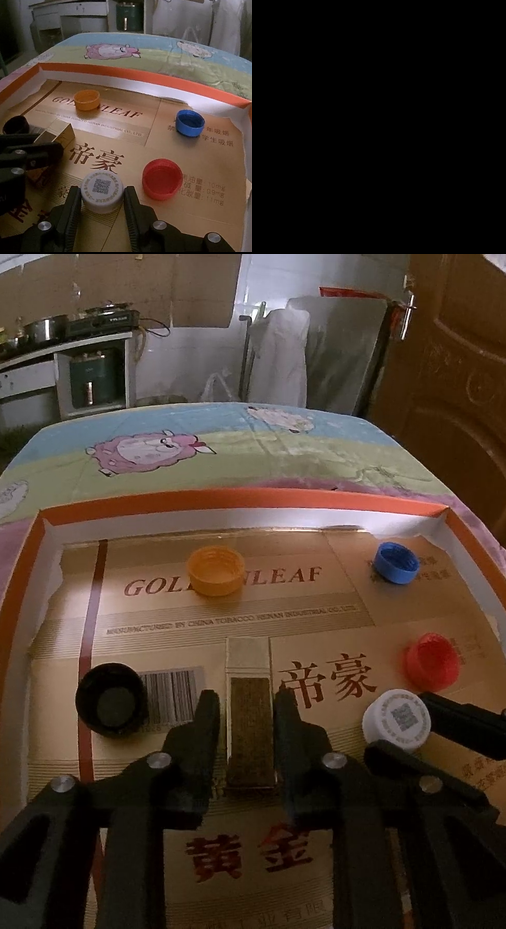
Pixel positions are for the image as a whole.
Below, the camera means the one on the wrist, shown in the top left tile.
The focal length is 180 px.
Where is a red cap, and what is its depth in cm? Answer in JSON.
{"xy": [161, 178], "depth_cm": 12.5}
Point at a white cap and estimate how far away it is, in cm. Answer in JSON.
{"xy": [102, 191], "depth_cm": 11.7}
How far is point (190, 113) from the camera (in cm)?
16.9
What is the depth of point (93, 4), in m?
1.20
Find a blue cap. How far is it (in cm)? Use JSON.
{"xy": [190, 122], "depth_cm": 16.6}
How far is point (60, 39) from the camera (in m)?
1.66
